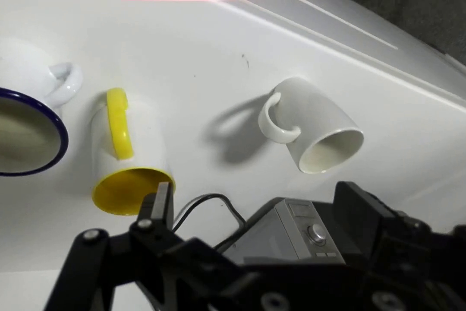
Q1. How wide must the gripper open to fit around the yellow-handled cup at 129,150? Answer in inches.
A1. 3 in

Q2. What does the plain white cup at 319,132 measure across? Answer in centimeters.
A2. 7 cm

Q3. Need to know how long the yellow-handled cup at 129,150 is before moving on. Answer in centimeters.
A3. 12 cm

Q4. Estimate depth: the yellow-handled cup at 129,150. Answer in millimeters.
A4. 256 mm

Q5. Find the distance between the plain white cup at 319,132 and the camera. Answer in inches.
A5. 11 in

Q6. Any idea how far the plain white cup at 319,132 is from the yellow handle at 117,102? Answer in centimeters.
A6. 19 cm

